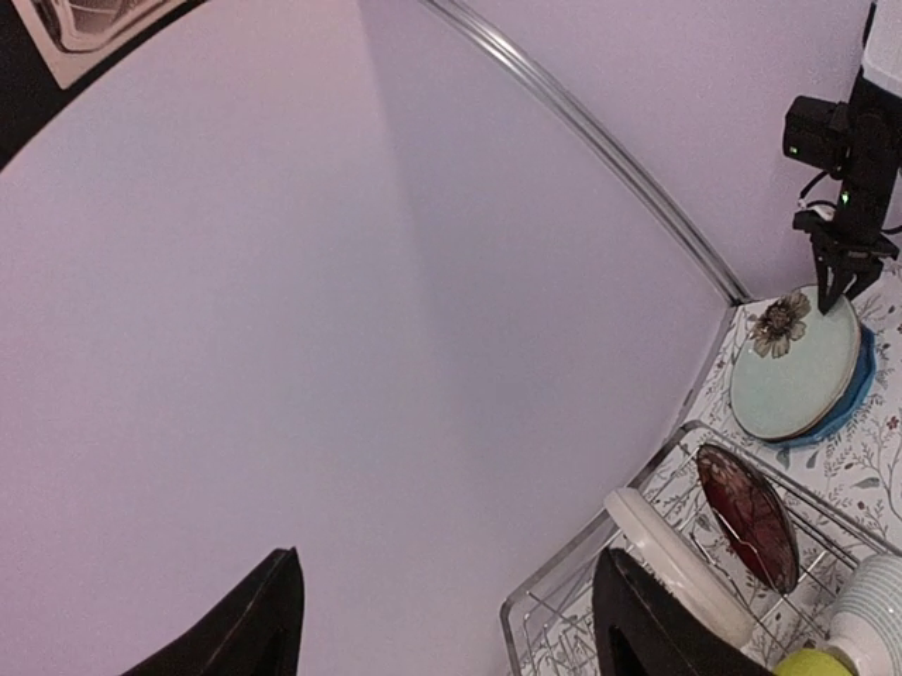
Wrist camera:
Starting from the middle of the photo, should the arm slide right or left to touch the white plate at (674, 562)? right
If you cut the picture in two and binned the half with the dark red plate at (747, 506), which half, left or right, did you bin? right
